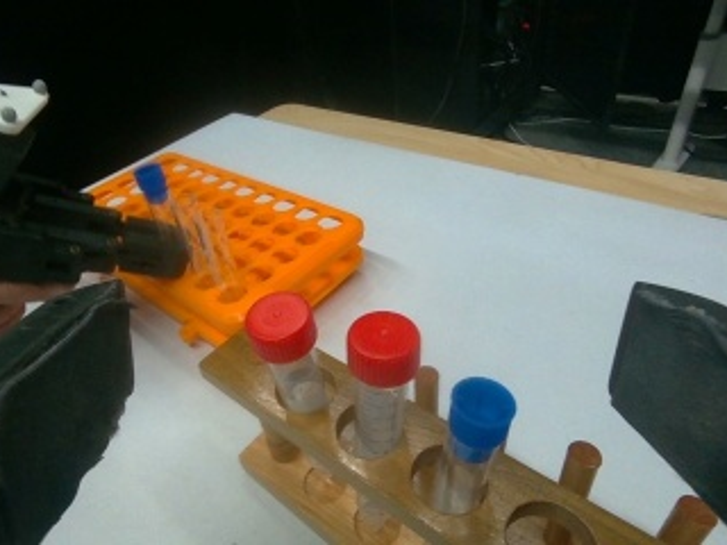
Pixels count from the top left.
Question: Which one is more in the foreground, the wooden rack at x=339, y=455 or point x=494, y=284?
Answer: The wooden rack at x=339, y=455.

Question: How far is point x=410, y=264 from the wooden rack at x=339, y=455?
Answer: 226 mm.

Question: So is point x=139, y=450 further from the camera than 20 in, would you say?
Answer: No.

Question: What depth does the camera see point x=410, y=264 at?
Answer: 373 mm.

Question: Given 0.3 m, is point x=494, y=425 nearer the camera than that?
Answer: Yes.

